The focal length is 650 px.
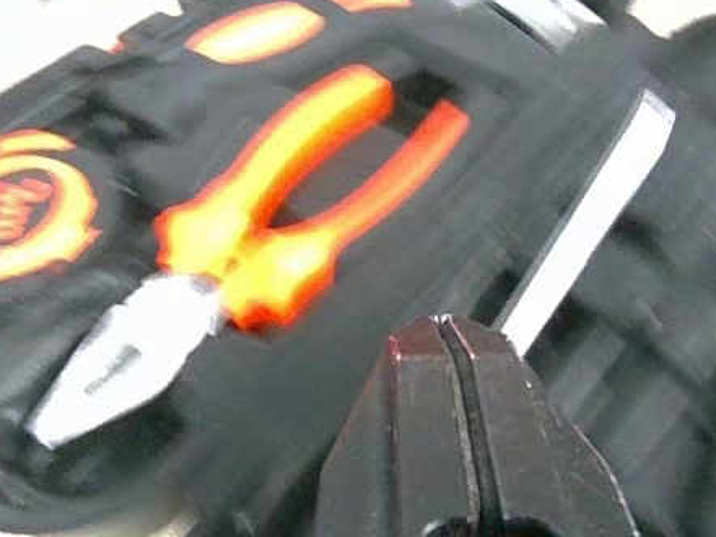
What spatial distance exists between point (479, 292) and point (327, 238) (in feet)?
0.127

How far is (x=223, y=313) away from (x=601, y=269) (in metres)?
0.091

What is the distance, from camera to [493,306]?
14.6cm

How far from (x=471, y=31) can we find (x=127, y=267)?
0.124m

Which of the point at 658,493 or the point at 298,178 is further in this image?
the point at 298,178

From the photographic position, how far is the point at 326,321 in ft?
0.469

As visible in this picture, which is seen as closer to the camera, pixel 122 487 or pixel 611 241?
pixel 122 487

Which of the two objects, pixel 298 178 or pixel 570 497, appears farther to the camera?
pixel 298 178

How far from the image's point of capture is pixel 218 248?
0.156 m

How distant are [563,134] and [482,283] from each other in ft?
0.183

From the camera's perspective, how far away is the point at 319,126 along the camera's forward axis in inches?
6.99

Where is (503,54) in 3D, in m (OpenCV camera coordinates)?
(0.044, -0.064, 0.194)

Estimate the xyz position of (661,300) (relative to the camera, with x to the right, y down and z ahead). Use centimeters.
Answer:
(7.4, 0.8, 15.4)

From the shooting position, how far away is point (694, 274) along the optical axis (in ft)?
0.521

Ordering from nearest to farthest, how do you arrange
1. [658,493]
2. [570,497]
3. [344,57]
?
[570,497] → [658,493] → [344,57]

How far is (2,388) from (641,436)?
14.1 centimetres

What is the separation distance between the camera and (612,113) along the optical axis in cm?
18.3

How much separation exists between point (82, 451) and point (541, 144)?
13.5 cm

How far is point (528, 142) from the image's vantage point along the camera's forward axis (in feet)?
0.572

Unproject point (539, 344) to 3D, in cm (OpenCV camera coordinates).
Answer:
(4.2, 1.8, 14.8)

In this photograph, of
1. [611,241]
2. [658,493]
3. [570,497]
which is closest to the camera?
[570,497]

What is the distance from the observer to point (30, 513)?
0.417 feet

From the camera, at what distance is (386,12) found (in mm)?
206
